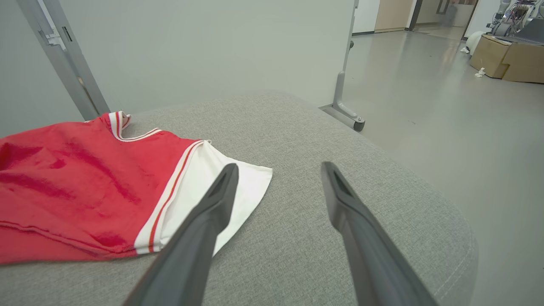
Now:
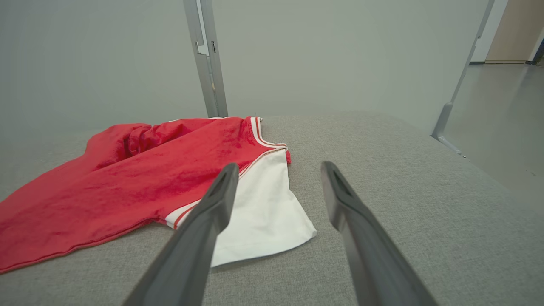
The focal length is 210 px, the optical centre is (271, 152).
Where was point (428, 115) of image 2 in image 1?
[326, 86]
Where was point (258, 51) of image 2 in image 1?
[131, 34]
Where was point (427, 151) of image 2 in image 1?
[305, 123]
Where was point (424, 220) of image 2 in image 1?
[292, 197]
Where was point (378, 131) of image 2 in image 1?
[263, 110]
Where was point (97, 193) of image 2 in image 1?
out of view
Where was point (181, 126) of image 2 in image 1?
[3, 146]
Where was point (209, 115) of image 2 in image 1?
[87, 119]
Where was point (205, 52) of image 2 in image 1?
[59, 42]
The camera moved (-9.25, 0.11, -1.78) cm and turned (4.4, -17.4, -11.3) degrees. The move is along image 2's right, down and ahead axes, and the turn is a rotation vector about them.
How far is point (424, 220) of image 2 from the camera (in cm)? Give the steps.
Same point in image 1: (292, 197)
Lens distortion: small
Without the rotation = (292, 197) rotated by (-4.4, 17.4, 11.3) degrees = (349, 229)
Disparity in x = 349 - 424 = -75 px
Pixels from centre = 349 - 271 = 78 px
Depth = (focal length * move right - pixels from centre * move ahead) / disparity = (210 * (-9.25) - 78 * (-1.78)) / (-75) = (-1942.5 - (-138.84)) / (-75) = -1803.66 / (-75) = 24.0 cm
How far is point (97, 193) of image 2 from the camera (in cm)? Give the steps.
Same point in image 1: out of view, so can't triangulate
Estimated depth ~ 23.6 cm
